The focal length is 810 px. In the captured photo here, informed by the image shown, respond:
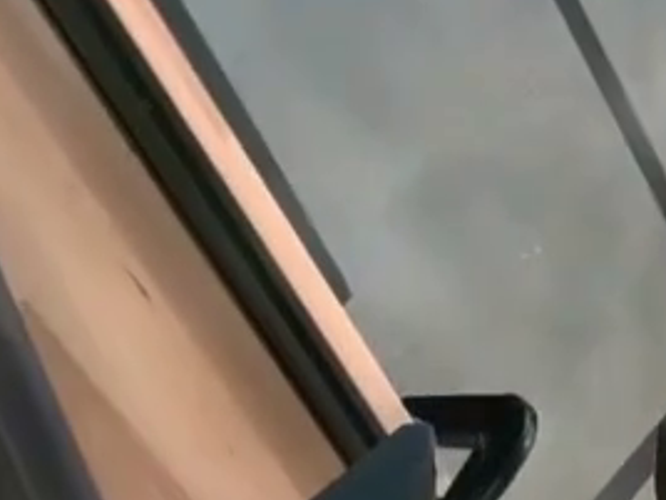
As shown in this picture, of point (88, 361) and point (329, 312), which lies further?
point (329, 312)

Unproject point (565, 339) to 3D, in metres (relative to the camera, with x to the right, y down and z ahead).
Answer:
(0.478, 0.182, 1.602)

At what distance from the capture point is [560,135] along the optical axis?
170.7cm

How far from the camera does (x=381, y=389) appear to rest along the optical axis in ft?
1.305

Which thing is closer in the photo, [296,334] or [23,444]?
[23,444]

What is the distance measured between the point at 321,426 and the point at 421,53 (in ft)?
4.214

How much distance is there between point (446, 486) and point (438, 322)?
3.537 feet

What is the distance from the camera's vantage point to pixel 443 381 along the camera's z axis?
4.737 feet

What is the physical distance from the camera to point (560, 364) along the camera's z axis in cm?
158.2

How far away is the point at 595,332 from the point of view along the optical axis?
5.394ft

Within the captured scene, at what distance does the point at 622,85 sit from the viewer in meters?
1.834

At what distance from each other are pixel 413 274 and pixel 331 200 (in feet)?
0.654

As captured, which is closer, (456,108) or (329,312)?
(329,312)

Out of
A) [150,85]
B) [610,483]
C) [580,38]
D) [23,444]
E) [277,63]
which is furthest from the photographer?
[580,38]

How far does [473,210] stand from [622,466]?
0.633 m

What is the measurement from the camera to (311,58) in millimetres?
1453

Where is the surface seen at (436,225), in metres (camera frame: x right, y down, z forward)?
(0.196, -0.046, 1.507)

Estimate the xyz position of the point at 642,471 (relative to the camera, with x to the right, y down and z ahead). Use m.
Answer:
(0.667, 0.477, 1.635)

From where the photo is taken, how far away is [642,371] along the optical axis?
5.546ft

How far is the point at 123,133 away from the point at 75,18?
0.048m

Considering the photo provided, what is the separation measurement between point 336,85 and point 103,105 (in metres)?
1.120

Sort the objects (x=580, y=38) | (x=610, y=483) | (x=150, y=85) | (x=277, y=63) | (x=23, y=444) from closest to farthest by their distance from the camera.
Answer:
(x=23, y=444)
(x=150, y=85)
(x=277, y=63)
(x=610, y=483)
(x=580, y=38)

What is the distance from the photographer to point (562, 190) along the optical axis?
5.510ft
